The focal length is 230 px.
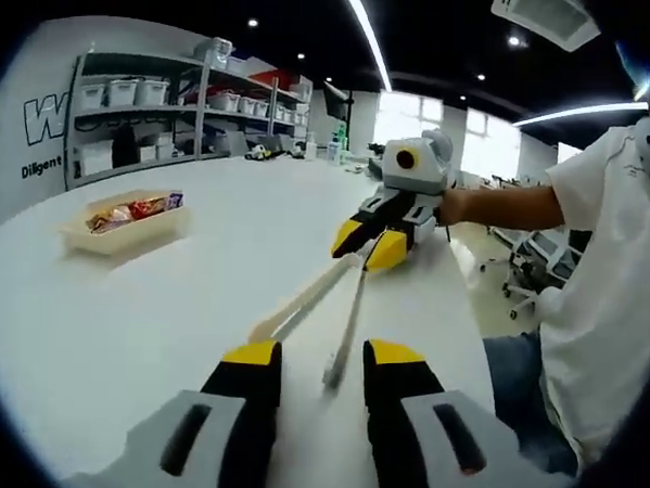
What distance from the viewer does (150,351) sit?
0.323 ft

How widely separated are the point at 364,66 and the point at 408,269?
523.3 cm

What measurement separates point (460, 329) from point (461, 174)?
5.13 m

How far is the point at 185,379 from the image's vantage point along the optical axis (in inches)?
3.60

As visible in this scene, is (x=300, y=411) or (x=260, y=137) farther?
(x=260, y=137)

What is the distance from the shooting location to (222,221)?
1.000 ft

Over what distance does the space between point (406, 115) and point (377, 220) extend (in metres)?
5.46

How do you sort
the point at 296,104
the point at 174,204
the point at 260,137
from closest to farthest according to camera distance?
1. the point at 174,204
2. the point at 260,137
3. the point at 296,104

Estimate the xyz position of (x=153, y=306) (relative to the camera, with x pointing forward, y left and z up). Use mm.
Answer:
(134, 130, -48)

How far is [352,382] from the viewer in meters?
0.11

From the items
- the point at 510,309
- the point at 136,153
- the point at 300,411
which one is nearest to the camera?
the point at 300,411

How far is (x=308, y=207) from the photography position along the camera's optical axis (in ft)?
1.35

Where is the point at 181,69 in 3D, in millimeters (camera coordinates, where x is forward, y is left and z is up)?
(1640, 1613, 1966)

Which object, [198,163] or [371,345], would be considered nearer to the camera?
[371,345]

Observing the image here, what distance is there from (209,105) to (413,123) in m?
4.29

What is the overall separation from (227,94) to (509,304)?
3714 millimetres

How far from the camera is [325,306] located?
0.17 metres

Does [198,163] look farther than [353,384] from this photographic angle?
Yes

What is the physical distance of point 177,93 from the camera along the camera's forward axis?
1.91 meters

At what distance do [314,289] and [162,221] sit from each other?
0.19m

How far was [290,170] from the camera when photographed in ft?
2.96

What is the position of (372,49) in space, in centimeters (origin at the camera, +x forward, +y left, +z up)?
(249.8, -74.0, 295.1)

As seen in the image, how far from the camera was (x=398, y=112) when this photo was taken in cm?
452.3
